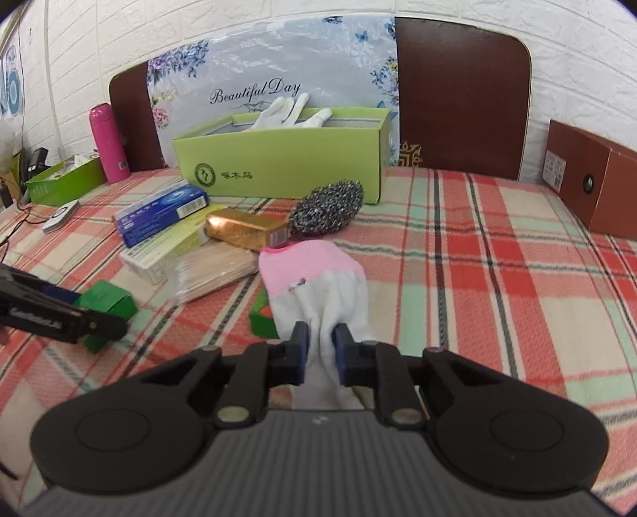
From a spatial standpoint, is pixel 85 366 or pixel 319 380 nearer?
pixel 319 380

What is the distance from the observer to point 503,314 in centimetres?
19.1

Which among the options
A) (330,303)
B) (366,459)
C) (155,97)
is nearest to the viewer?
(366,459)

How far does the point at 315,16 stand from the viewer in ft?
1.167

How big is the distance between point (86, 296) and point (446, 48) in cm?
53.1

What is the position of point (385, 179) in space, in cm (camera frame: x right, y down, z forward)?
(8.9, -10.4, 38.1)

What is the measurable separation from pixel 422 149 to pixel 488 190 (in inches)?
5.11

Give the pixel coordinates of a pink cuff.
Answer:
(314,258)

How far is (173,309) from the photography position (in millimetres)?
217

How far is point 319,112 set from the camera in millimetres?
408

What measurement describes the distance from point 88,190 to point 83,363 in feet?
1.858

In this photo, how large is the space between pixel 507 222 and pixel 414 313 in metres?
0.183

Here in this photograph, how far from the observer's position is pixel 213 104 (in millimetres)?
462

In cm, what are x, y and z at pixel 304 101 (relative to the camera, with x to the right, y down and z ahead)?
(-2.2, -24.2, 41.5)

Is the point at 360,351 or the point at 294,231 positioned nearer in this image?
the point at 360,351

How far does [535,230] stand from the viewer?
267mm

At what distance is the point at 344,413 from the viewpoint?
58 millimetres

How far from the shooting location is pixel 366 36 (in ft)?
1.122
